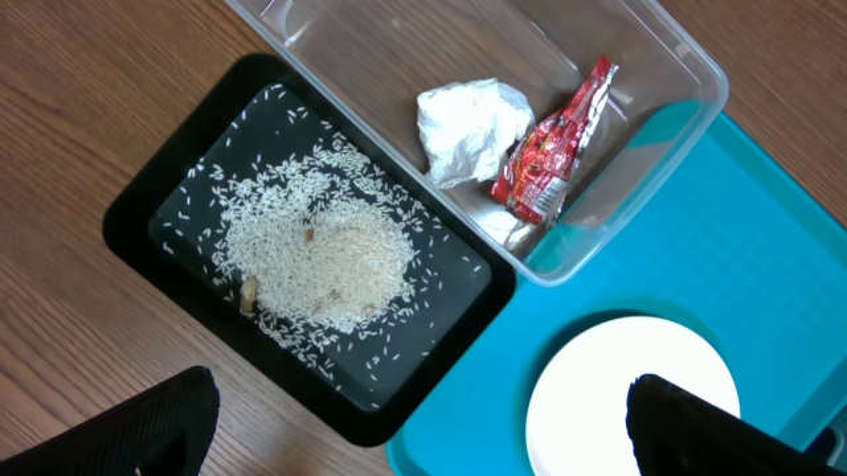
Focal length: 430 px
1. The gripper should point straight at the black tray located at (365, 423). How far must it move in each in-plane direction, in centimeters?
It needs 4.9 cm left and 22.2 cm down.
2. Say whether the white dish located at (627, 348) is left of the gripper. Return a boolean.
False
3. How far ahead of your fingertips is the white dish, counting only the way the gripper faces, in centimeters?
That'd be 22.3 cm.
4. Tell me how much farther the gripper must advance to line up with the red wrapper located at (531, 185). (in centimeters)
Roughly 25.2 cm ahead of the tips.
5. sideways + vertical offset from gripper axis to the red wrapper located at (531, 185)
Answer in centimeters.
The gripper should go 8.3 cm right and 3.9 cm down.
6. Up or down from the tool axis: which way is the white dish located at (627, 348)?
For pointing at the white dish located at (627, 348), the required vertical shift in the end effector's frame is down.
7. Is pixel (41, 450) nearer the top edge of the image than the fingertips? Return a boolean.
False.
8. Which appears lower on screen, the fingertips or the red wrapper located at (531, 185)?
The fingertips are lower in the frame.
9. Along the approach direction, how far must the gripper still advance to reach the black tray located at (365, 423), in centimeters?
It's 18.1 cm.
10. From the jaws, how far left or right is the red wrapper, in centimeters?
Should be 8.3 cm right.
